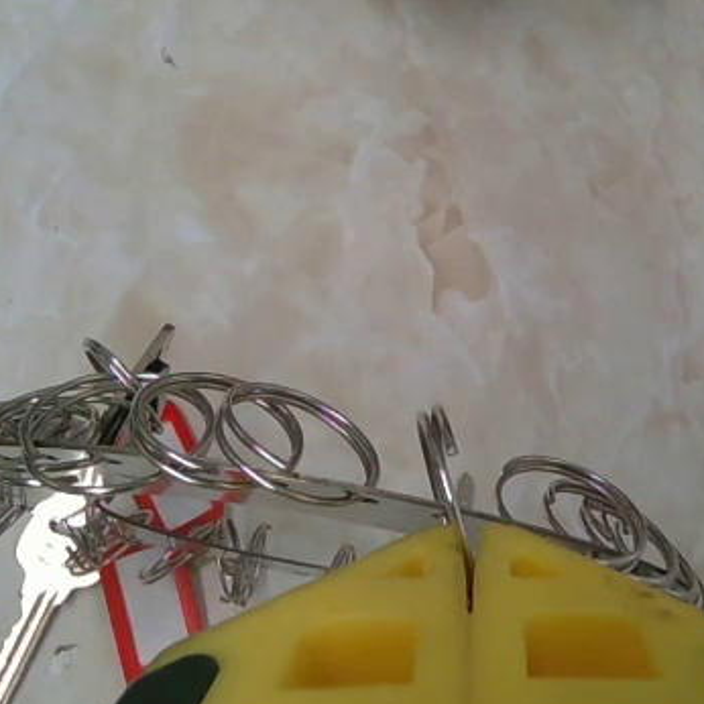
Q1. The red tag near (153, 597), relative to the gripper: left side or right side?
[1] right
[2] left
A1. [2] left

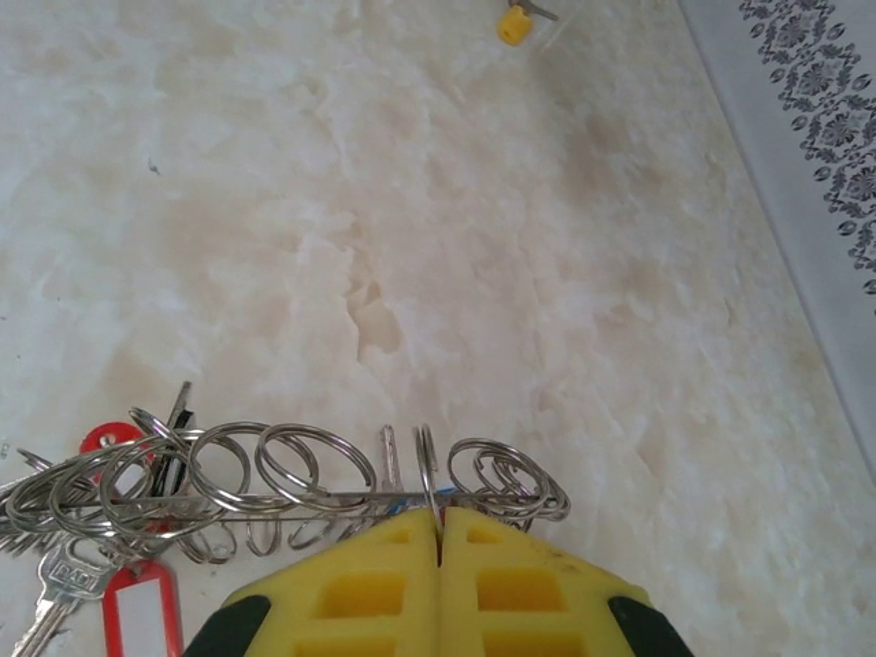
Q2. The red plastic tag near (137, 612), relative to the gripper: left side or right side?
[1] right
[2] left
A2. [2] left

